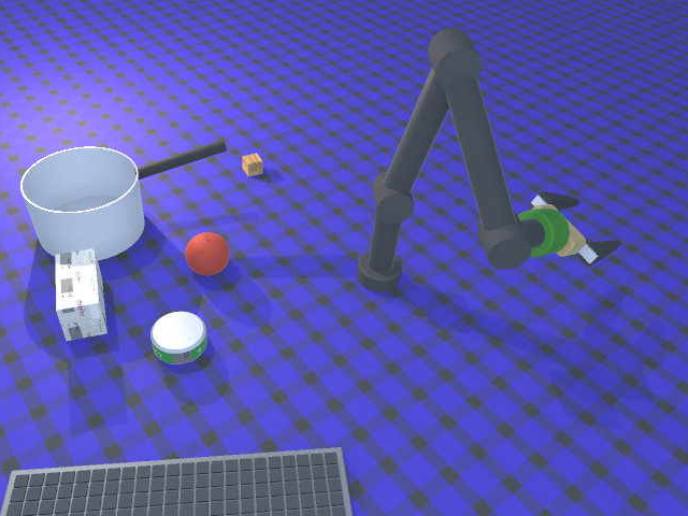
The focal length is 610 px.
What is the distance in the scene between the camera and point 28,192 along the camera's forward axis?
1.069 m

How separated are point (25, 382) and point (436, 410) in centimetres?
61.1

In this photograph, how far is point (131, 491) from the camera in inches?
30.05

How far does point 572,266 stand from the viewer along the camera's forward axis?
3.892 feet

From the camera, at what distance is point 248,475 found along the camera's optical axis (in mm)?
796

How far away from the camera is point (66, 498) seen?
0.751 metres

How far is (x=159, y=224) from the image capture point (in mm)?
1168

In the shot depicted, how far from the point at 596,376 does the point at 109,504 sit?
0.742 meters

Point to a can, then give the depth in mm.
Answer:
(178, 338), 926 mm

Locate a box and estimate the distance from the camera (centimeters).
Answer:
(80, 295), 92.1 centimeters

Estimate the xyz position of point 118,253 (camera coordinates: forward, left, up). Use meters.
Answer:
(1.097, 0.411, 0.009)

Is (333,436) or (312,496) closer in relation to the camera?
(312,496)

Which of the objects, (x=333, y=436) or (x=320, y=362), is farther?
(x=320, y=362)

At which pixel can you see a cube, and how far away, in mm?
(252, 165), 1288 mm

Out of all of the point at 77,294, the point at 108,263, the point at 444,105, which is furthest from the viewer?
the point at 108,263

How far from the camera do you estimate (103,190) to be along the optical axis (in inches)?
47.32

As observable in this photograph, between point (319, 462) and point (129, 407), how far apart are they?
287mm

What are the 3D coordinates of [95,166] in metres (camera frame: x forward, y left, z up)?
(1.163, 0.482, 0.178)

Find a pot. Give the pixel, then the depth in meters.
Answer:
[90,189], 1.195 meters

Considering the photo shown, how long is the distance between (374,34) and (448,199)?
0.828 metres

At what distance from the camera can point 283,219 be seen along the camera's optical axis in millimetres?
1210
